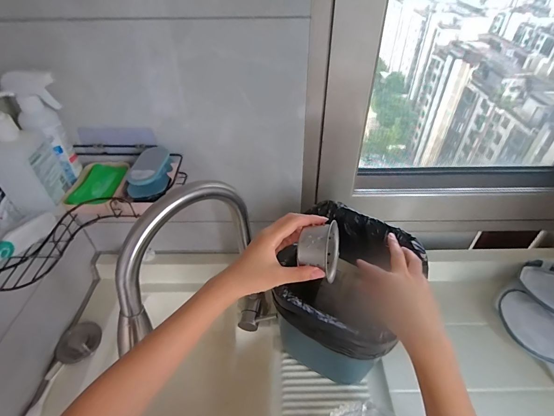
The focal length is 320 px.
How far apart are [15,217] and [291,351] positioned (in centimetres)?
53.8

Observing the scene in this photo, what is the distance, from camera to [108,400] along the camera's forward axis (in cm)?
33.0

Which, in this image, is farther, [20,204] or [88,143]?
[88,143]

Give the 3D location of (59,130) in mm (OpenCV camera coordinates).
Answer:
(-354, -127, 520)

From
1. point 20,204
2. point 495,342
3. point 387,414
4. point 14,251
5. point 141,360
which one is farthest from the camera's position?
point 495,342

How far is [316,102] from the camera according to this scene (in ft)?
1.752

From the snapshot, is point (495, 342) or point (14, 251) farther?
point (495, 342)

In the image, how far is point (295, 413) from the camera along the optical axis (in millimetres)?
580

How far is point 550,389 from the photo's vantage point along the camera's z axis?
583 mm

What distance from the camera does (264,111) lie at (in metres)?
0.612

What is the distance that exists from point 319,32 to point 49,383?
768 millimetres

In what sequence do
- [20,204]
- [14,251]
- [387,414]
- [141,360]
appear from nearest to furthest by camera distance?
[141,360] → [14,251] → [20,204] → [387,414]

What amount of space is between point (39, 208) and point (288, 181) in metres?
0.446

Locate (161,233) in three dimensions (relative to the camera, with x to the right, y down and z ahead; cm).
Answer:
(-28.0, 6.2, 77.2)

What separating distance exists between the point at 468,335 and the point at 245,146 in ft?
2.062

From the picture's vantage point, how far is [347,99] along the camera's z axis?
54.1 cm

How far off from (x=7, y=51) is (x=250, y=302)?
586mm

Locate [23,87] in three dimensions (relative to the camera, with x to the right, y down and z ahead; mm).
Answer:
(-368, -174, 463)

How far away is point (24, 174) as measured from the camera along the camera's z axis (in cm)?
48.0

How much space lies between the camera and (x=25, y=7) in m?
0.466

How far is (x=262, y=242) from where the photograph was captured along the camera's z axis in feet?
1.249

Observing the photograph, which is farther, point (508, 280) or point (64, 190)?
point (508, 280)

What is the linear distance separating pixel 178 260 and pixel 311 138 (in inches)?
18.01
